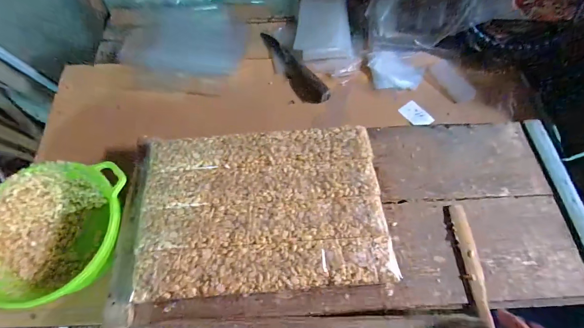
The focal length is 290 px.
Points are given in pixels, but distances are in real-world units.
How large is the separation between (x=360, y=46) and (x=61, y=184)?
68.1 centimetres

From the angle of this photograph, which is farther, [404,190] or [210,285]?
[404,190]

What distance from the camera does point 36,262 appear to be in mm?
478

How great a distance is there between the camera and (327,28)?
2.303ft

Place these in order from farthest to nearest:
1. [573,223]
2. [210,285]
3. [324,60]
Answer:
1. [324,60]
2. [573,223]
3. [210,285]

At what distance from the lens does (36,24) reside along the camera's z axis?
908 millimetres

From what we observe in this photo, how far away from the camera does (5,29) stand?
86.5 centimetres

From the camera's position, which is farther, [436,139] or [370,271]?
[436,139]

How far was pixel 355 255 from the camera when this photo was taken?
417 mm

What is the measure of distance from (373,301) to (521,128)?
42.9 cm

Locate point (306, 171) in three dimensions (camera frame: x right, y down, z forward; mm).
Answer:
(24, 13, 475)

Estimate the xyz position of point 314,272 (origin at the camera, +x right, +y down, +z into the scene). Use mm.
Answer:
(32, 151, 407)

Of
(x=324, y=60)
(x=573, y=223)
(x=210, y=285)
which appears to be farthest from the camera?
(x=324, y=60)

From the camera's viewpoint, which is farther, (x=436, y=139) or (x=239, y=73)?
(x=239, y=73)

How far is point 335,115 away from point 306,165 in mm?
202

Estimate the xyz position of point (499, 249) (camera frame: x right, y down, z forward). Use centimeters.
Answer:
(32.8, 13.6, 46.1)

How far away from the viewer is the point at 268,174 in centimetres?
47.3

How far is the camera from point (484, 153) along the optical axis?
1.742 ft

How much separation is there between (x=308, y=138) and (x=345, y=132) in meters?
0.07

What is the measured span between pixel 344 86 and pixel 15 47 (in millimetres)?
998

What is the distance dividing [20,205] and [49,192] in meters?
0.04

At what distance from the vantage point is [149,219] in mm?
443

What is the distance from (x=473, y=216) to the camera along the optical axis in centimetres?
48.1
